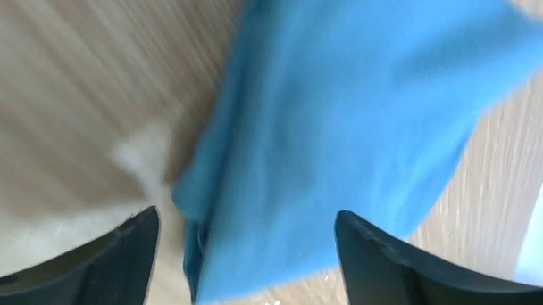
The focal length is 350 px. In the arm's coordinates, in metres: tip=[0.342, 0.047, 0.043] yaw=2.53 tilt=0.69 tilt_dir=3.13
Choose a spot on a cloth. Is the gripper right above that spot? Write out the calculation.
Cloth: pixel (367, 67)
Where the gripper would land: (241, 209)
Gap right in the image ≈ 0.072 m
Gap up in the image ≈ 0.053 m
Image right, in the arm's axes = (cos(yaw), sin(yaw)) = (cos(2.53), sin(2.53)) = (-0.819, 0.574)
Image up, in the arm's axes = (-sin(yaw), cos(yaw)) = (-0.574, -0.819)
Move = gap right × image right + gap up × image up = 0.072 × (-0.819, 0.574) + 0.053 × (-0.574, -0.819) = (-0.089, -0.002) m
New position = tip + move = (0.342, 0.047) + (-0.089, -0.002) = (0.253, 0.045) m
Distance to move = √((-0.089)² + (-0.002)²) = 0.089 m
Lined up (within 0.02 m)? 0.089 ≥ 0.02, so no
